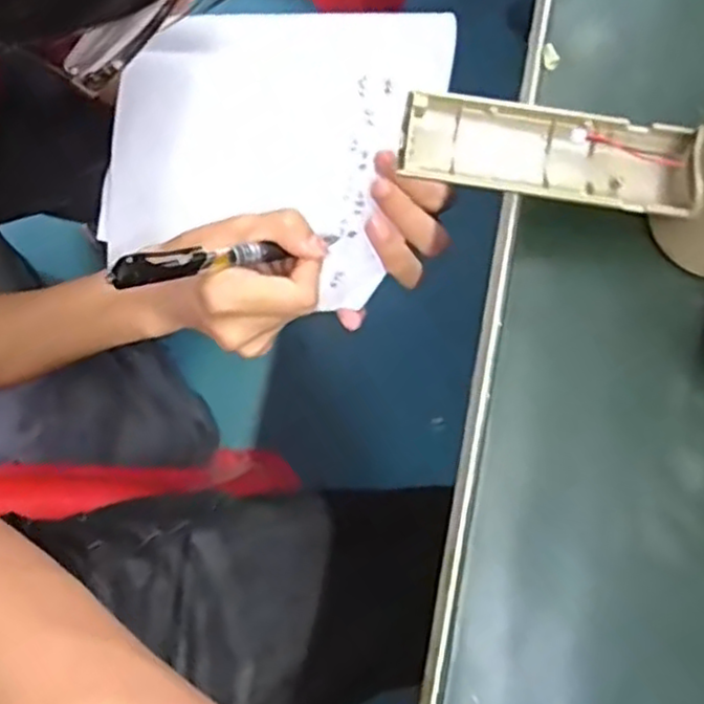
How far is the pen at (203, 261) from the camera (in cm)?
39.5
